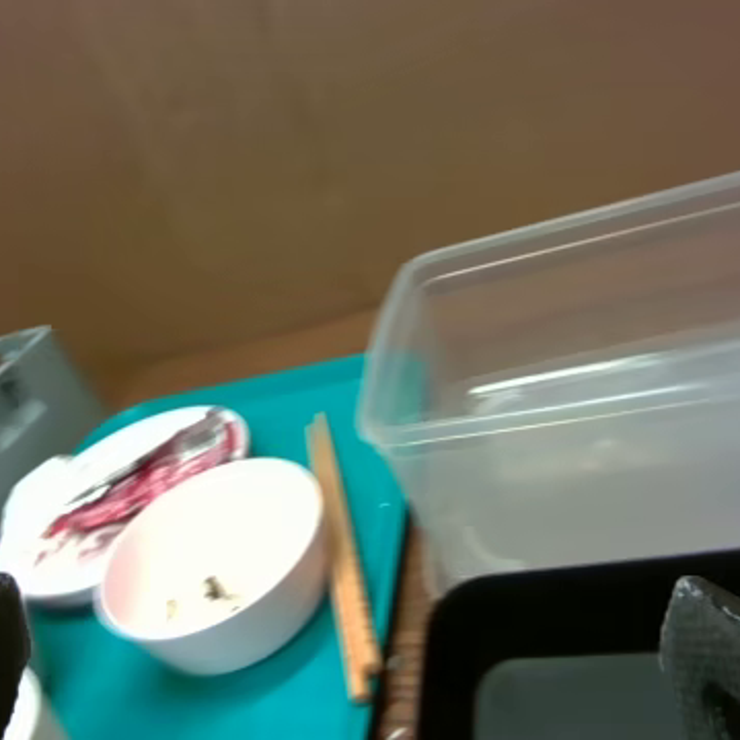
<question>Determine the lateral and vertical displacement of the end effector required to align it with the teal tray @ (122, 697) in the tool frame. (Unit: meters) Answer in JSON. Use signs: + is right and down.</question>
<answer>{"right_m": -0.110, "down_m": 0.214}</answer>
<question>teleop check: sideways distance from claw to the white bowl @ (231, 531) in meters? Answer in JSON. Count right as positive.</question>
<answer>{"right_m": -0.066}</answer>
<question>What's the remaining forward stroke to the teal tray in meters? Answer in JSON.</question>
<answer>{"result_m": 0.158}</answer>
